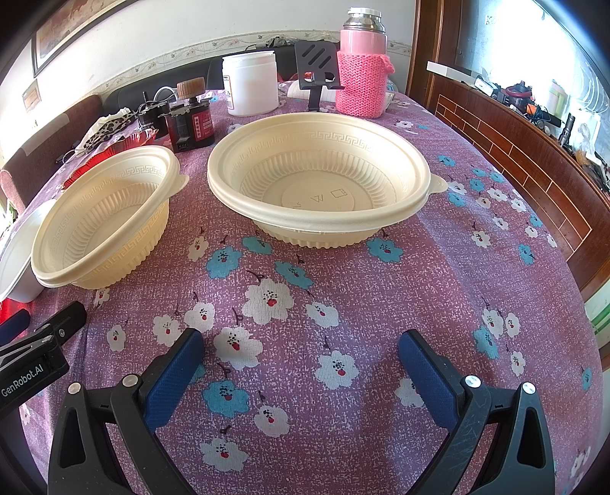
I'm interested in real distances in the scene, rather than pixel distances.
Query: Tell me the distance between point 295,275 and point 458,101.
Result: That's roughly 117.0 centimeters.
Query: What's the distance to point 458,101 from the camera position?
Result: Point 458,101 sits about 68.8 centimeters away.
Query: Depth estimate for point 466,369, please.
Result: Roughly 9.6 centimeters.
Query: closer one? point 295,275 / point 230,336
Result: Point 230,336, by the look of it.
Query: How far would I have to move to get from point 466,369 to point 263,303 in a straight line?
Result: It comes to 12.2 centimeters.
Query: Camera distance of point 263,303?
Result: Roughly 12.3 centimeters.
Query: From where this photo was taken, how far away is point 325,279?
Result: Maybe 13.3 centimeters.
